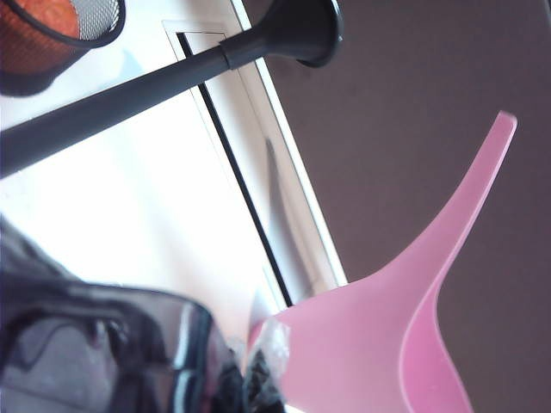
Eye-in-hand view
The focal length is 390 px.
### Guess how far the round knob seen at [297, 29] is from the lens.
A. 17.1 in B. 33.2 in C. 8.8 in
C

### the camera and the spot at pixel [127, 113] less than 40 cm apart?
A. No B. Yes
B

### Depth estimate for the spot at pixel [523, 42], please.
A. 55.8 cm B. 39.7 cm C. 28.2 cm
B

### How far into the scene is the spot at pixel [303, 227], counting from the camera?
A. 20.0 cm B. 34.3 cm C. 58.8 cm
C

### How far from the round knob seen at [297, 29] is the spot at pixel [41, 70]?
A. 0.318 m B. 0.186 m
B

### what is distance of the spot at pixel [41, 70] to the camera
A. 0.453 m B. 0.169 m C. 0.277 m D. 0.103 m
C

